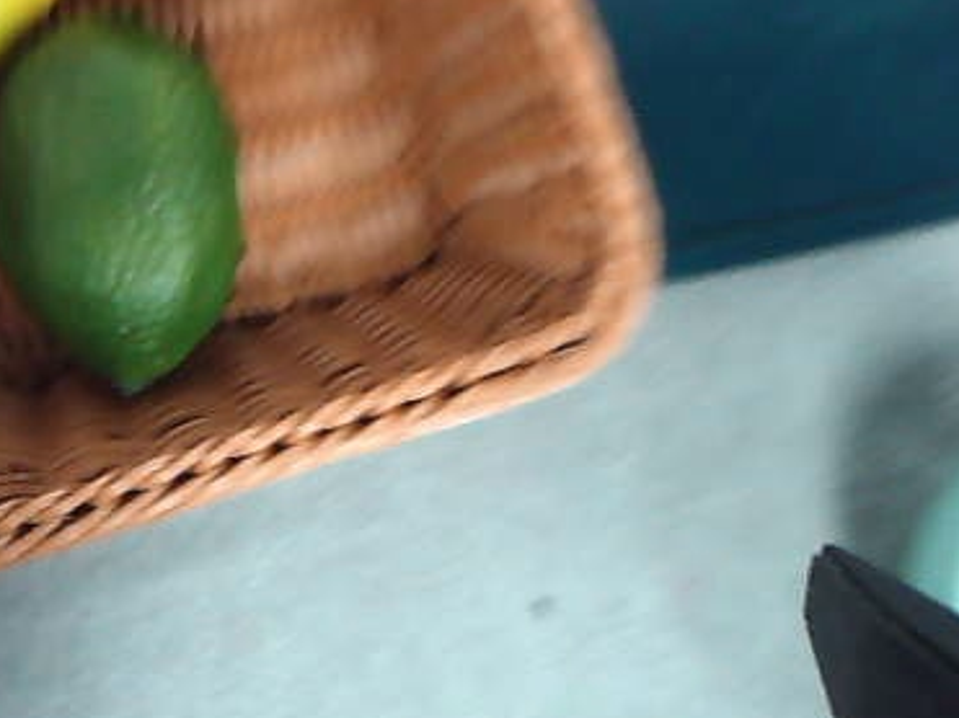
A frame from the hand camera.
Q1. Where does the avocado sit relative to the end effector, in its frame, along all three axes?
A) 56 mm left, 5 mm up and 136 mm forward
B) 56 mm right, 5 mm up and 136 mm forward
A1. A)

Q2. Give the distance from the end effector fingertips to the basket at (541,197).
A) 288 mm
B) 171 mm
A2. B)

